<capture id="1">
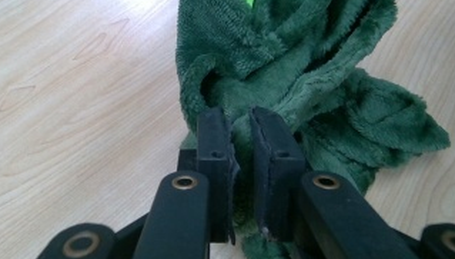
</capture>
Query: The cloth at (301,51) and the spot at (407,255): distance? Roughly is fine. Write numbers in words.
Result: Eight centimetres
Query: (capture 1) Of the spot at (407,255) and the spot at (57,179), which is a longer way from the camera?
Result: The spot at (57,179)
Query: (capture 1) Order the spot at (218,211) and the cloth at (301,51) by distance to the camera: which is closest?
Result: The spot at (218,211)
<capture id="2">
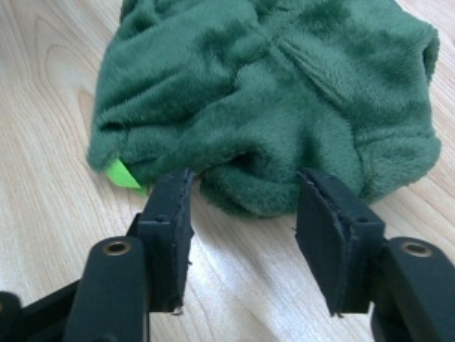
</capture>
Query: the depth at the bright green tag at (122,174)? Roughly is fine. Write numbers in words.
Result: Fourteen centimetres
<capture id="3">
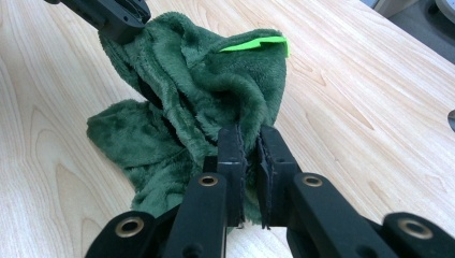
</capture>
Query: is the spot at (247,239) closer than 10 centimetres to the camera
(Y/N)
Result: N
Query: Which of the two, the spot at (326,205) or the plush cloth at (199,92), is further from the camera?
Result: The plush cloth at (199,92)
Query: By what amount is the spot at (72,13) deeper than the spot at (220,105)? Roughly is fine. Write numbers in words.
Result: Seventeen centimetres
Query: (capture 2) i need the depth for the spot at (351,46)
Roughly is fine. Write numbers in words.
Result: Thirteen centimetres
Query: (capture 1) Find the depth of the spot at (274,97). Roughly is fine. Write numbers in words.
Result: Eleven centimetres
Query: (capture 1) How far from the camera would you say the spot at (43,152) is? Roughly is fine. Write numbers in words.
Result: Twenty-one centimetres
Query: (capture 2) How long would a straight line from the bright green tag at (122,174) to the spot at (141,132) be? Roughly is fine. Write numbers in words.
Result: Two centimetres
